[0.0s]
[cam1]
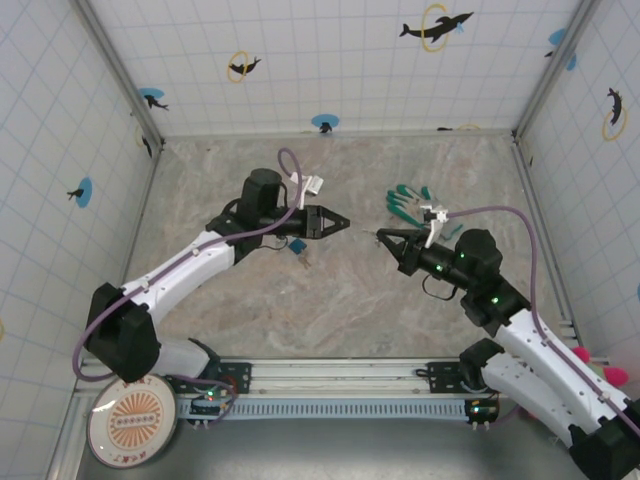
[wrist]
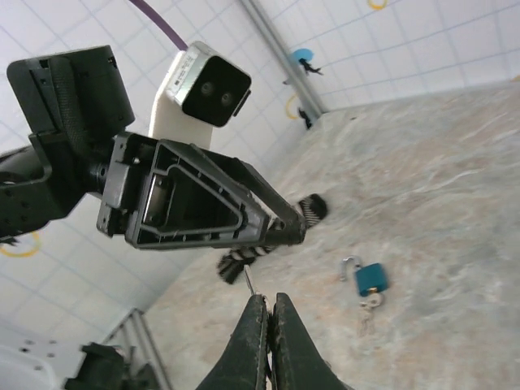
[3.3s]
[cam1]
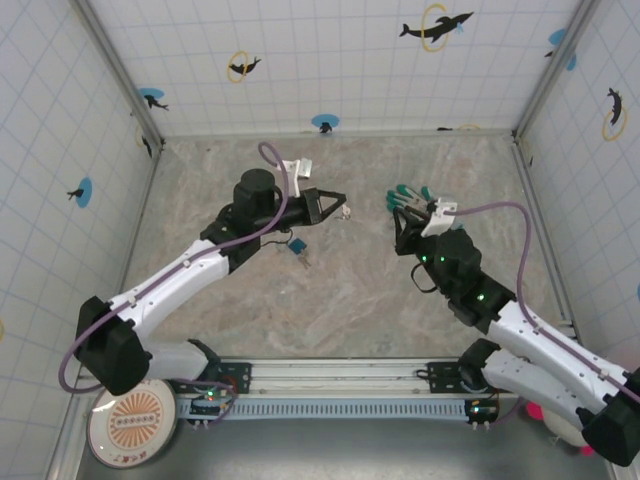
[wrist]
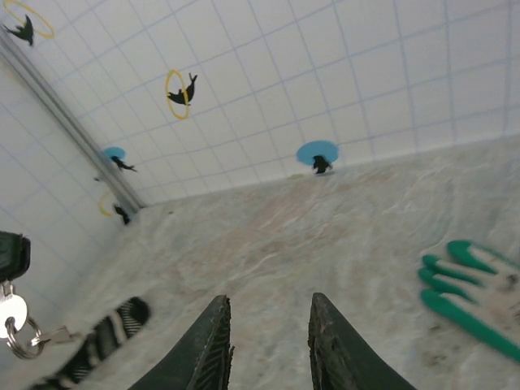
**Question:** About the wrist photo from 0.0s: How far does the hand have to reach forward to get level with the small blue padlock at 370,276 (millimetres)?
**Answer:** 248

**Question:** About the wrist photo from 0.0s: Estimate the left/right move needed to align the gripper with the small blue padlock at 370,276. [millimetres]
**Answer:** 131 to the right

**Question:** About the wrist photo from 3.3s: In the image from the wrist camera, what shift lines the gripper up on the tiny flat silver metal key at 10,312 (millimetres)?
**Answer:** 106 to the left; 27 down

